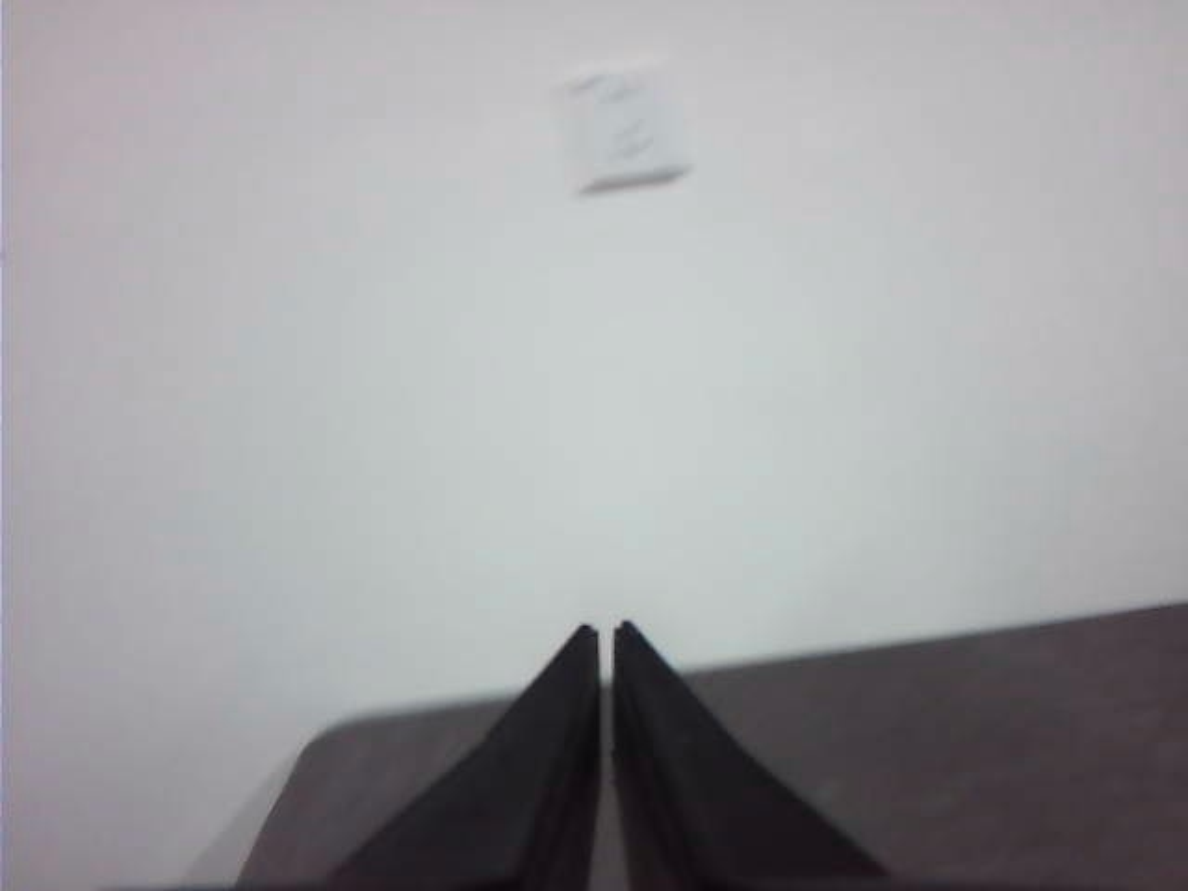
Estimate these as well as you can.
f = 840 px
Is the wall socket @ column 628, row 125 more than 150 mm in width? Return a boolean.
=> False
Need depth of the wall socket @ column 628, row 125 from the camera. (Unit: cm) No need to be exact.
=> 72 cm.
